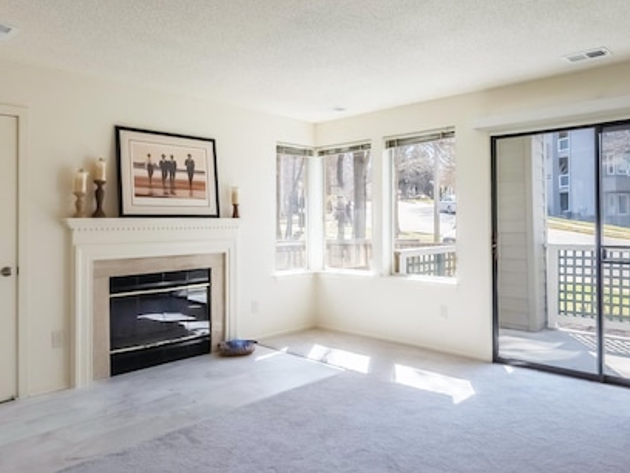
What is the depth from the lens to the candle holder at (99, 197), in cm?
391.0
